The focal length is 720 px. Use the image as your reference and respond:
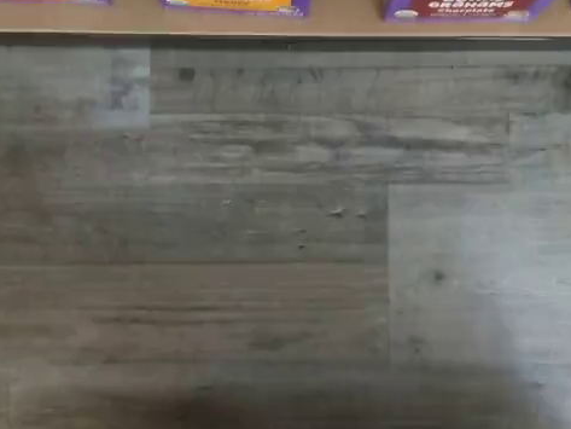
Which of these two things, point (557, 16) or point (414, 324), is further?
point (414, 324)

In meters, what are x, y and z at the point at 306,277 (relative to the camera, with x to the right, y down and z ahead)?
(0.021, 0.065, 0.747)

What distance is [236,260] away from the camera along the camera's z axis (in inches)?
29.43

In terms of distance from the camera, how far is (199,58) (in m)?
0.757

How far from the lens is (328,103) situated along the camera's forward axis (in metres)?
0.755

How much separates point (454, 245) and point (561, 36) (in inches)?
8.85

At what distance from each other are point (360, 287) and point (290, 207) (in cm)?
10.9

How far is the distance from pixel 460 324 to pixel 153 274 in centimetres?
31.8

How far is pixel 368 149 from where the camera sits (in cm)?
75.3

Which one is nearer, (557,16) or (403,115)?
(557,16)

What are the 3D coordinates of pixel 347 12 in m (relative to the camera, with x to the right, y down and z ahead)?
(0.058, -0.191, 0.691)

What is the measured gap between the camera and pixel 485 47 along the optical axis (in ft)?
2.489

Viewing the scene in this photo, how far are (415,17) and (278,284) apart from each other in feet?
0.960

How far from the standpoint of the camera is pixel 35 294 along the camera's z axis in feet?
2.447

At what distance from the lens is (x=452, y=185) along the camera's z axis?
0.752m

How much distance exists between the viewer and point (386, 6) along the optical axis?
25.85 inches

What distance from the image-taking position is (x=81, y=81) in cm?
75.5

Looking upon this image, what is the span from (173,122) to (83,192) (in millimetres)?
117

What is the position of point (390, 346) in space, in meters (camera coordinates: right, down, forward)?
(0.107, 0.134, 0.745)

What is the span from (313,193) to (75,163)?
0.813ft
